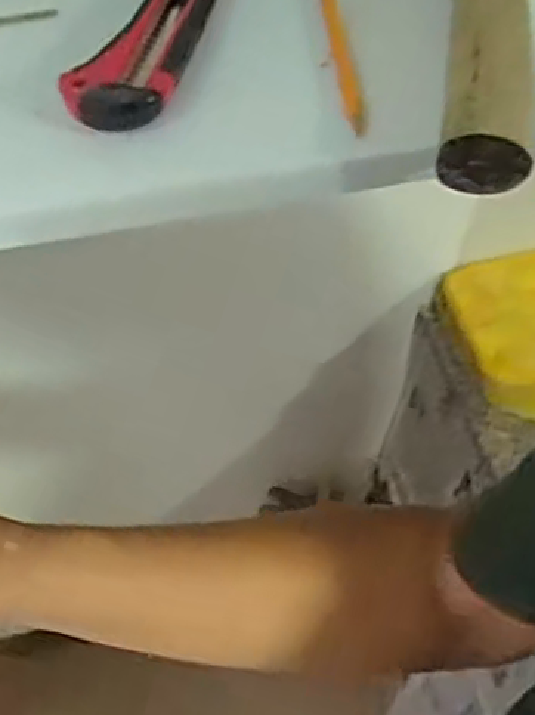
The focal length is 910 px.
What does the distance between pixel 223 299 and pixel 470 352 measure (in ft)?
0.971

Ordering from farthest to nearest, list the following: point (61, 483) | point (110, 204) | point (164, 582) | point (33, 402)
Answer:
1. point (61, 483)
2. point (33, 402)
3. point (164, 582)
4. point (110, 204)

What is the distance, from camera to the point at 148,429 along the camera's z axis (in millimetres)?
1258

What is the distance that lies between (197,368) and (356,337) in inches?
8.52

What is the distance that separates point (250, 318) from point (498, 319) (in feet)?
0.984

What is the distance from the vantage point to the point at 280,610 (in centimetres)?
44.4

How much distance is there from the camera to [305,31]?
438 millimetres

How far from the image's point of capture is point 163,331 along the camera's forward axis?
1117mm

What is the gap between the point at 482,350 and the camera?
104.9 centimetres

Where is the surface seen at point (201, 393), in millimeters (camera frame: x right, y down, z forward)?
(-91, 50, 1243)

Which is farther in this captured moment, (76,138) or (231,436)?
(231,436)

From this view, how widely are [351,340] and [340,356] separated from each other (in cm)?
3.5

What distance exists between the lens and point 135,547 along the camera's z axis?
0.417 m

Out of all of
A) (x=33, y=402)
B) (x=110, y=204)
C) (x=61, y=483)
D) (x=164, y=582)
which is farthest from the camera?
(x=61, y=483)

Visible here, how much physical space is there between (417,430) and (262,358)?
27.5 cm

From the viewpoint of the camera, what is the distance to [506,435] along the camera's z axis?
1.048 meters

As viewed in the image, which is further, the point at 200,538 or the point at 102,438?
the point at 102,438

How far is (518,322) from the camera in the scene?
1050mm

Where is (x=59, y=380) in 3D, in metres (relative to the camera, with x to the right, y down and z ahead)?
(-0.260, 0.029, 1.124)

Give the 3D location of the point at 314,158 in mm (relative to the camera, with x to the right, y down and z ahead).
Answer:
(20, -86, 395)

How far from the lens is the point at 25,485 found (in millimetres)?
1226

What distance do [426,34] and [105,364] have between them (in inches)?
26.39

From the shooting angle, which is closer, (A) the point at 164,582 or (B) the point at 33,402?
(A) the point at 164,582
